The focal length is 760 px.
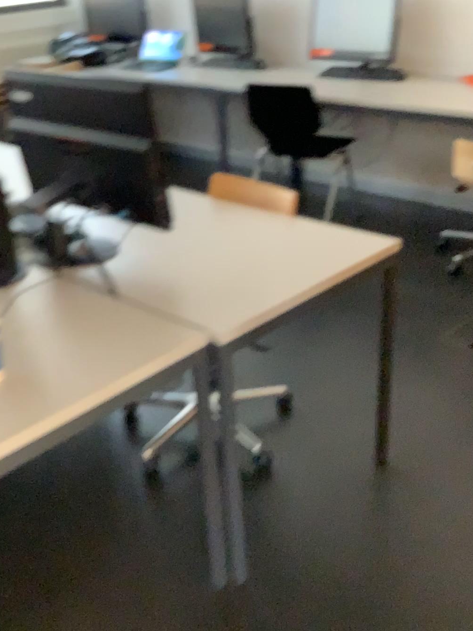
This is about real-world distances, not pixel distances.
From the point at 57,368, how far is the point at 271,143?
3046mm

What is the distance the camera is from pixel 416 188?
459 centimetres

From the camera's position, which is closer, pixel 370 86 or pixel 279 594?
pixel 279 594

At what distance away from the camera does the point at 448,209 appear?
4399mm

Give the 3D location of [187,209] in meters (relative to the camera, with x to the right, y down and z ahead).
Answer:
(-0.16, -0.34, 2.43)

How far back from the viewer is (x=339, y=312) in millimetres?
3373

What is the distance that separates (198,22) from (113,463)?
3.36 meters

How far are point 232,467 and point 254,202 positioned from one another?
94 cm

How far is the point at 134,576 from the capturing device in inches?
78.4

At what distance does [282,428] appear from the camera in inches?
101

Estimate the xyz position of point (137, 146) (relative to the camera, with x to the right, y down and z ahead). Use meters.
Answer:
(-0.25, -0.43, 1.93)

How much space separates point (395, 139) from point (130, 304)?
10.6 ft

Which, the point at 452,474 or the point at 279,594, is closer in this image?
the point at 279,594

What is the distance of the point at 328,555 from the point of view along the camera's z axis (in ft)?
6.66

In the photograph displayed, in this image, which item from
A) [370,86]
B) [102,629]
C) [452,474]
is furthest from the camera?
[370,86]

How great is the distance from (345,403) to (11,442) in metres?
1.59

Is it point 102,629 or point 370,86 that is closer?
point 102,629

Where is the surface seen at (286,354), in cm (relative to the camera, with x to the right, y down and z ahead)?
(19, 15, 299)

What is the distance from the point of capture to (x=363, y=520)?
215 centimetres

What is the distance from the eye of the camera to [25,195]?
1747 mm

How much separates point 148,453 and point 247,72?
3020mm

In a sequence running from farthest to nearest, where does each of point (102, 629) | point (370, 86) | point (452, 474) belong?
point (370, 86)
point (452, 474)
point (102, 629)

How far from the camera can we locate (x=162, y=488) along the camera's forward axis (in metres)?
2.32
